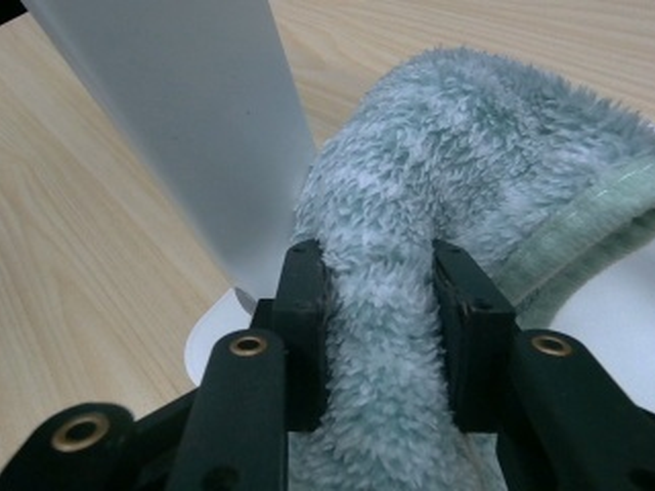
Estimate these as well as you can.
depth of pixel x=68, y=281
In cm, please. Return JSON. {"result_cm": 18.8}
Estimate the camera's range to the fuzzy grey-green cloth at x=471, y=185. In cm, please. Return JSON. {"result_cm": 9.3}
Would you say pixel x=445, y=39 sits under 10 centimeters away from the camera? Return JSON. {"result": false}
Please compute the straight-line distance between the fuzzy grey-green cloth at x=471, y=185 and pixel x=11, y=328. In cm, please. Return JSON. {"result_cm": 18.4}
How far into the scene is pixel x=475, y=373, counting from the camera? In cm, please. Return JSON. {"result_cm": 7.1}
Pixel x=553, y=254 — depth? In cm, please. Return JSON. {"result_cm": 9.1}
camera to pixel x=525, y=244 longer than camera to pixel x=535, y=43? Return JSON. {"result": false}
